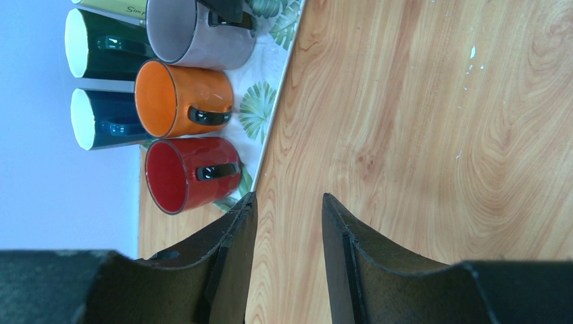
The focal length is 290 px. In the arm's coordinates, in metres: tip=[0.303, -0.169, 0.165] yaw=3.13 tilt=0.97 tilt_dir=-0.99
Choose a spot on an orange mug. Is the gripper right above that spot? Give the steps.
Orange mug: at (184, 94)
Spot straight below the gripper: (394, 168)
Offset right in the picture ~ -0.190 m
Offset up in the picture ~ 0.067 m
Picture right, in the arm's axes = (cos(yaw), sin(yaw)) = (cos(3.13), sin(3.13)) = (-1.000, 0.012)
Picture up, in the arm's axes = (-sin(yaw), cos(yaw)) = (-0.012, -1.000)
Move = offset right * picture right + offset up * picture up = -0.190 * (-1.000, 0.012) + 0.067 * (-0.012, -1.000) = (0.189, -0.069) m
Target = tip + move = (0.303, -0.169) + (0.189, -0.069) = (0.492, -0.238) m
Length of the move = sqrt(0.189**2 + (-0.069)**2) = 0.201 m
Lined up (within 0.02 m)? 0.201 >= 0.02, so no
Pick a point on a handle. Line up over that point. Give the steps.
Handle: at (112, 43)
Spot straight below the gripper: (394, 168)
Offset right in the picture ~ -0.311 m
Offset up in the picture ~ 0.133 m
Picture right, in the arm's axes = (cos(yaw), sin(yaw)) = (cos(3.13), sin(3.13)) = (-1.000, 0.012)
Picture up, in the arm's axes = (-sin(yaw), cos(yaw)) = (-0.012, -1.000)
Move = offset right * picture right + offset up * picture up = -0.311 * (-1.000, 0.012) + 0.133 * (-0.012, -1.000) = (0.309, -0.137) m
Target = tip + move = (0.303, -0.169) + (0.309, -0.137) = (0.612, -0.306) m
Length of the move = sqrt(0.309**2 + (-0.137)**2) = 0.338 m
Already lined up (within 0.02 m)? 0.338 >= 0.02, so no
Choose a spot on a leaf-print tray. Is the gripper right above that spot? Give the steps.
Leaf-print tray: at (257, 77)
Spot straight below the gripper: (394, 168)
Offset right in the picture ~ -0.161 m
Offset up in the picture ~ 0.092 m
Picture right, in the arm's axes = (cos(yaw), sin(yaw)) = (cos(3.13), sin(3.13)) = (-1.000, 0.012)
Picture up, in the arm's axes = (-sin(yaw), cos(yaw)) = (-0.012, -1.000)
Move = offset right * picture right + offset up * picture up = -0.161 * (-1.000, 0.012) + 0.092 * (-0.012, -1.000) = (0.160, -0.094) m
Target = tip + move = (0.303, -0.169) + (0.160, -0.094) = (0.463, -0.263) m
Length of the move = sqrt(0.160**2 + (-0.094)**2) = 0.186 m
Lined up (within 0.02 m)? 0.186 >= 0.02, so no
